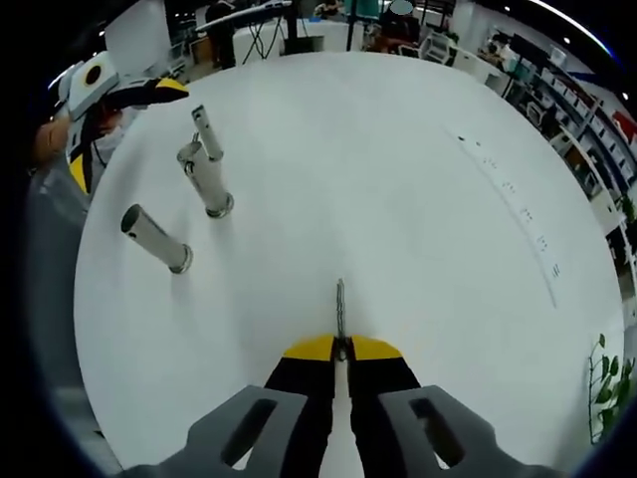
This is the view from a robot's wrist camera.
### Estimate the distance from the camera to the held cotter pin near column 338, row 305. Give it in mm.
About 140 mm

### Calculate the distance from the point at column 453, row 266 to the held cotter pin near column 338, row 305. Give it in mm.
About 102 mm

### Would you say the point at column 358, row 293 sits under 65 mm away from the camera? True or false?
False

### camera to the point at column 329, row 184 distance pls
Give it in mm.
About 186 mm

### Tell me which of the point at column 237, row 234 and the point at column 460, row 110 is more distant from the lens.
The point at column 460, row 110

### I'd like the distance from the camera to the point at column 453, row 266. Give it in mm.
About 156 mm

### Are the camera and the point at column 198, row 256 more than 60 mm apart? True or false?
True

